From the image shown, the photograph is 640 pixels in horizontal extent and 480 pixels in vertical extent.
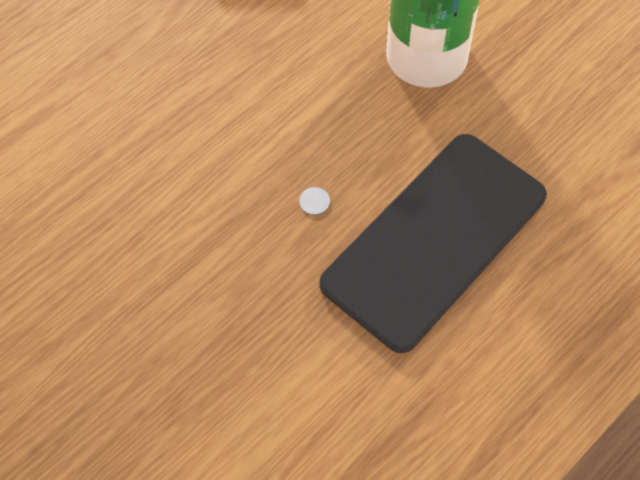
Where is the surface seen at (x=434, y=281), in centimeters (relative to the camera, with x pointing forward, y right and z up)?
(62.0, 7.3, -2.7)

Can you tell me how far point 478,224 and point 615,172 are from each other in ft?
0.354

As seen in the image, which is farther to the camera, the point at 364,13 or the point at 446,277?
the point at 364,13

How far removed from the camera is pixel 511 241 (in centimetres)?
64.1

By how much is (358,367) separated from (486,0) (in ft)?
1.013

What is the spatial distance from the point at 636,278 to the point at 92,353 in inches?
13.87

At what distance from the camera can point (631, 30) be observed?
2.357 ft

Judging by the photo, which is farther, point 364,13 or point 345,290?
point 364,13

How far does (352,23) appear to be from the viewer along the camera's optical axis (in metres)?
0.725

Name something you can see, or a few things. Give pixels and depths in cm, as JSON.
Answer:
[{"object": "coin", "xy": [314, 201], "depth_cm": 65.5}]

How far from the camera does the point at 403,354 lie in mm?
607

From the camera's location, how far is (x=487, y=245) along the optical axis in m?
0.631

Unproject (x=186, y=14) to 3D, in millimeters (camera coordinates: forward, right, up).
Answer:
(732, -101, 170)

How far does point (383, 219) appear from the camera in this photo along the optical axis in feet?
2.103

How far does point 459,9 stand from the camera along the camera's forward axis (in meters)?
0.626

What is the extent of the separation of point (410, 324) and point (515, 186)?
12.4cm

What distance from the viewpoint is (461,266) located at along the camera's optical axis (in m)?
0.625

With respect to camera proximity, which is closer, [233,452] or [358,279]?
[233,452]
